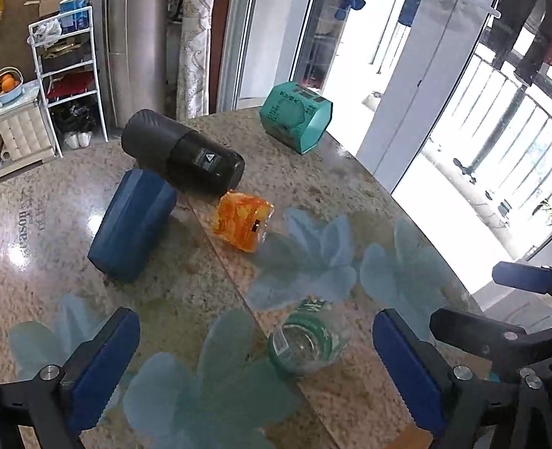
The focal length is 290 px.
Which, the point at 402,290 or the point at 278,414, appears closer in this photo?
the point at 278,414

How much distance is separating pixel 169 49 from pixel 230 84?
0.425 meters

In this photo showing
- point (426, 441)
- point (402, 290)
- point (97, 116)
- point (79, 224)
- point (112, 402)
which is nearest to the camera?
point (112, 402)

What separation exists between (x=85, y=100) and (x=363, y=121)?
207.4 centimetres

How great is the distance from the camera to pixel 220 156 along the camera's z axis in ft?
1.155

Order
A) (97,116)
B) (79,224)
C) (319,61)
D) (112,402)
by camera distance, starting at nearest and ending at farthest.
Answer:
(112,402), (79,224), (97,116), (319,61)

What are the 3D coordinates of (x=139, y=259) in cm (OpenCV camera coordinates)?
(-14.7, 3.8, 28.6)

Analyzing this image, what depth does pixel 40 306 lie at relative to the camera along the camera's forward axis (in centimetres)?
24.3

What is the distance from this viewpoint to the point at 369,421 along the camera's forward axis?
0.828 ft

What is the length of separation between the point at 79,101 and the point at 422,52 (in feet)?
5.410

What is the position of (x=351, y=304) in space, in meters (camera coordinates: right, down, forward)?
(0.094, 0.098, 0.340)

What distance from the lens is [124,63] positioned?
46.39 inches

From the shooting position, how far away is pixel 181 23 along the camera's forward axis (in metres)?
1.191

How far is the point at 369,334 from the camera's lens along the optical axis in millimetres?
320

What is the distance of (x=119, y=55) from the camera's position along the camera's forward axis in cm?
114.4

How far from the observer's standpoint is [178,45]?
4.183ft

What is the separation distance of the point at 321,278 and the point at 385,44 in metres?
2.460

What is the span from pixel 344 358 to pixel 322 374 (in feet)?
0.108

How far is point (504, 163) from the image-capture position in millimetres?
1695

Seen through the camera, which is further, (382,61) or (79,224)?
(382,61)

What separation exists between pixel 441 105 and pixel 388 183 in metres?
0.309

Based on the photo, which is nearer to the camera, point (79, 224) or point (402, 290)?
point (79, 224)

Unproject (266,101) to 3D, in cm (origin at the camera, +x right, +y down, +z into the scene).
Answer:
(-1.4, -20.5, 45.3)
